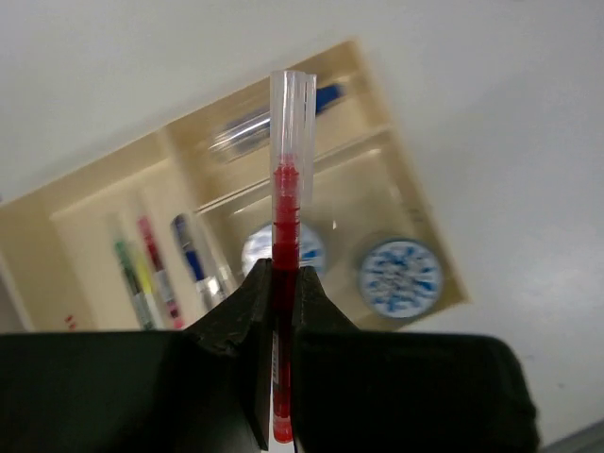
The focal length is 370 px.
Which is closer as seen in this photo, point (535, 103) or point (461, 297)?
point (461, 297)

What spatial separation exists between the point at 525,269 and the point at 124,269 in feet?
1.265

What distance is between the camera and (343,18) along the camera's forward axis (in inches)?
13.71

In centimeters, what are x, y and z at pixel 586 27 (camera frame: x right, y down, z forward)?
(26.0, -18.5, 33.6)

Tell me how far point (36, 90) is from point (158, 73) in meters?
0.127

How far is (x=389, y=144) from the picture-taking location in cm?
30.1

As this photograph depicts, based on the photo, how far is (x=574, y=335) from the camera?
1.128 ft

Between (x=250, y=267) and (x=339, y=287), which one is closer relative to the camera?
(x=250, y=267)

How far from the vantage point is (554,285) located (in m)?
0.344

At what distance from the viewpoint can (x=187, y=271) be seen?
14.18 inches

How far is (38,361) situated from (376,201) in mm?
332

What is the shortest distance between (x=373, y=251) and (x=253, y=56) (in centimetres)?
22.1

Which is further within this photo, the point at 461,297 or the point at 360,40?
the point at 360,40

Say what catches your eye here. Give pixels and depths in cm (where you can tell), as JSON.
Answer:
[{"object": "clear-blue pen", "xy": [264, 123]}, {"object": "tan divided tray", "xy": [94, 189], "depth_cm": 35.4}, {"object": "clear cap", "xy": [286, 217]}]

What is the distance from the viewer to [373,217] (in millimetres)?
349

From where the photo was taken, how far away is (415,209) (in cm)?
30.4

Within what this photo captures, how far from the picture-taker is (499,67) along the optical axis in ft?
1.119

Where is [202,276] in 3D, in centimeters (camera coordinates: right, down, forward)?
(-9.6, 4.6, 35.9)
